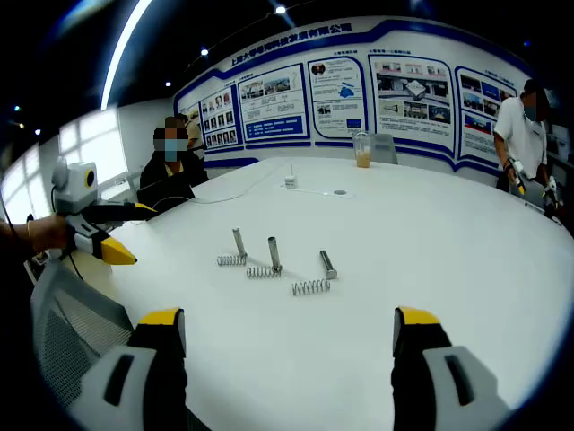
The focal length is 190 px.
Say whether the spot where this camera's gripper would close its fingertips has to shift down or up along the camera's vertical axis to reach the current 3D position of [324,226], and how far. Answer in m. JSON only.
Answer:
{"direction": "up", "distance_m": 0.052}

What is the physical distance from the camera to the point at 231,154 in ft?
10.590

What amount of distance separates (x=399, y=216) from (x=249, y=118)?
2.902 m

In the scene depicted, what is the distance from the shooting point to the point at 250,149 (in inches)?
115.71

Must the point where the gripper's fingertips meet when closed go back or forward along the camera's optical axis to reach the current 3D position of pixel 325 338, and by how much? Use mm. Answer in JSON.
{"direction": "forward", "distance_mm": 54}

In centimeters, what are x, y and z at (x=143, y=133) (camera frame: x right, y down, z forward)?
(-355.0, -215.3, 317.7)

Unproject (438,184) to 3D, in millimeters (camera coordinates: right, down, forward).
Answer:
(623, -158, 606)

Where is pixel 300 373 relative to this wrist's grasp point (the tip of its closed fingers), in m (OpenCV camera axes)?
(0.007, 0.091, 0.019)

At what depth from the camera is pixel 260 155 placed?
9.527 ft

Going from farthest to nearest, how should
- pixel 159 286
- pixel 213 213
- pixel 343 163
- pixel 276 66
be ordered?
pixel 276 66, pixel 343 163, pixel 213 213, pixel 159 286

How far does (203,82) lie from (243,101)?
1305 mm

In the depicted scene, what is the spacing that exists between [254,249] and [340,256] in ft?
0.518

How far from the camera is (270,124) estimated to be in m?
2.506

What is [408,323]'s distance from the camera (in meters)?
0.068

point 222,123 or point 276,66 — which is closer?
point 276,66

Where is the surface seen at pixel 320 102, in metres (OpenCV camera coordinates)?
(0.375, -1.469, 1.976)

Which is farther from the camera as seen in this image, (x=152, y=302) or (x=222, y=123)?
(x=222, y=123)

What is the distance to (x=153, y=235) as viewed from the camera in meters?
0.439

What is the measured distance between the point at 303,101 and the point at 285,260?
239.7cm

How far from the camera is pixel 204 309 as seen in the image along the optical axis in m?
0.226

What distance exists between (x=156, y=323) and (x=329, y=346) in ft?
0.562

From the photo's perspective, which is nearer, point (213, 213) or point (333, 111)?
point (213, 213)

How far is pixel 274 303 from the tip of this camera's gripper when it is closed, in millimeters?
119

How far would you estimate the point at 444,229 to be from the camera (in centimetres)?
32.8

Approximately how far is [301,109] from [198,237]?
2.325 metres

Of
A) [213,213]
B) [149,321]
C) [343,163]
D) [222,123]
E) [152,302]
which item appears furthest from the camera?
[222,123]

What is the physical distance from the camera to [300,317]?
8.28 inches
